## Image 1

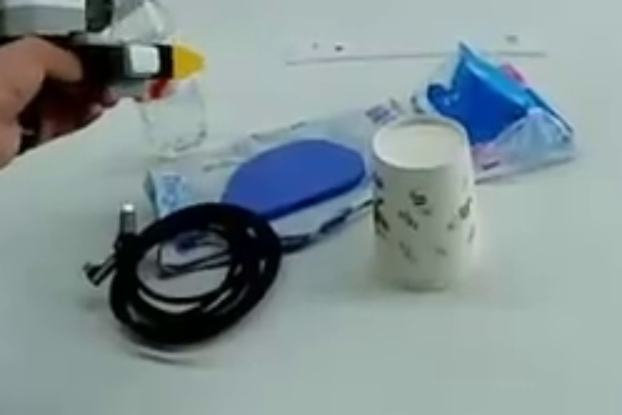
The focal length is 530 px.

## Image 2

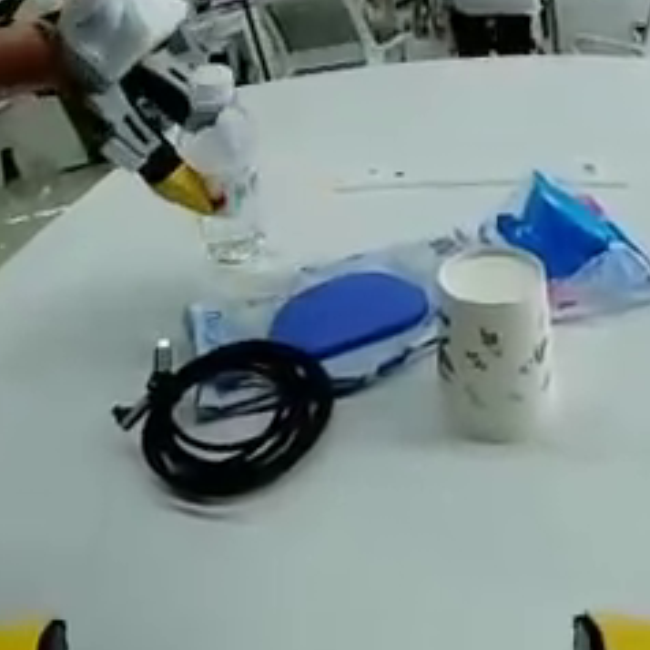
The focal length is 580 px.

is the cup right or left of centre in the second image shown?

Right

